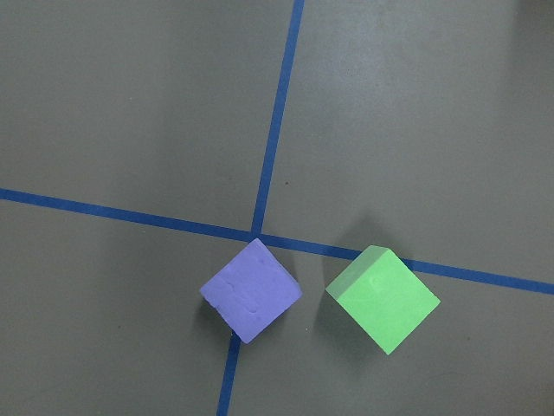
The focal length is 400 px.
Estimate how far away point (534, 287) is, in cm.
37.8
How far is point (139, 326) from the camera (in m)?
0.375
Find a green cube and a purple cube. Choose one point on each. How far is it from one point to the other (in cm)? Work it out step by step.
Green cube: pixel (385, 298), depth ≈ 31.8 cm
Purple cube: pixel (253, 289), depth ≈ 32.0 cm
Gap across the image ≈ 10.6 cm
Depth gap = 32.0 - 31.8 = 0.2 cm
Distance = √(gap across the image² + depth gap²) = √(10.6² + 0.2²) = 10.6 cm
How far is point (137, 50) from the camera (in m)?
0.388
